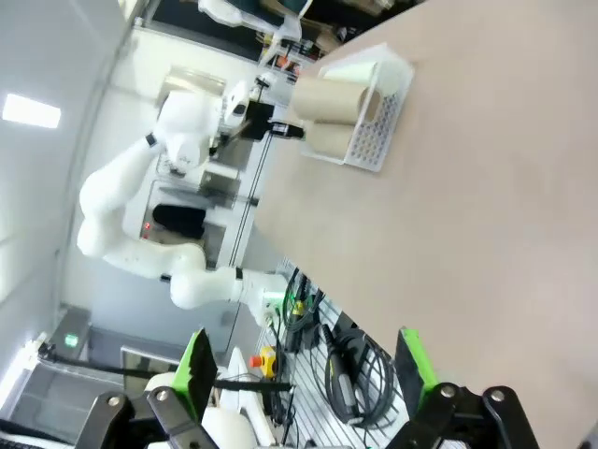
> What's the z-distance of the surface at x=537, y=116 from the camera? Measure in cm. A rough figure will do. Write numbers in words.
Twenty-eight centimetres
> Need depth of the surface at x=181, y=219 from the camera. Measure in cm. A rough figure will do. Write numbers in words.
Four hundred twelve centimetres
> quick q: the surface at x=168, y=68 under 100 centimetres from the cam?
No
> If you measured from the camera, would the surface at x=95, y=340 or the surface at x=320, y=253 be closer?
The surface at x=320, y=253
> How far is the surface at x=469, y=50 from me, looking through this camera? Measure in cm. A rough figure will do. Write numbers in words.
Thirty-nine centimetres
